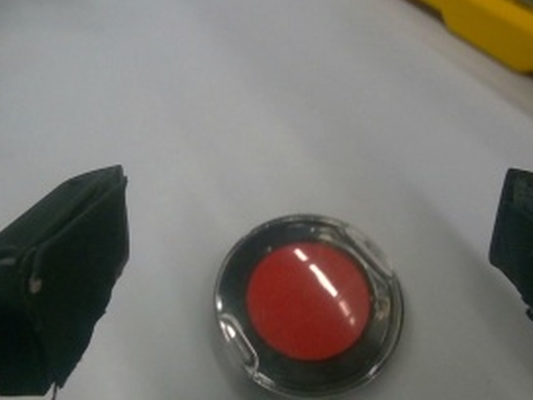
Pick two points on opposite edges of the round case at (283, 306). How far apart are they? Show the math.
Physical size: about 6.1 cm
Edges: (216, 306), (402, 306)
Size in the image = 402 - 216 = 186 px
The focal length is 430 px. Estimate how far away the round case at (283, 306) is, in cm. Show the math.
Distance from the camera = focal length * physical size / size in the image = 430 * 6.1 / 186 = 14.1 cm
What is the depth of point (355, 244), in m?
0.151
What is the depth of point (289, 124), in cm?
20.3
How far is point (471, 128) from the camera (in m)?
0.197
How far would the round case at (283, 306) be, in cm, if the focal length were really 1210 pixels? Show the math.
Distance from the camera = focal length * physical size / size in the image = 1210 * 6.1 / 186 = 39.7 cm
